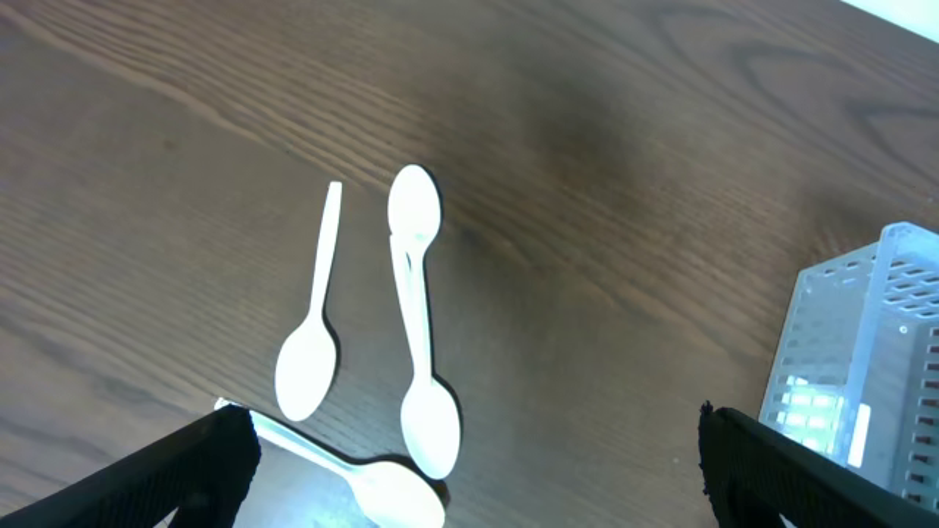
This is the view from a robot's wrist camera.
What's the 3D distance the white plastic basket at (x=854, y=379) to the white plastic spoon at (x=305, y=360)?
Just about 13.3 in.
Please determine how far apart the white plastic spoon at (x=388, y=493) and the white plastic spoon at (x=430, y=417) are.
Roughly 2.2 in in a straight line.
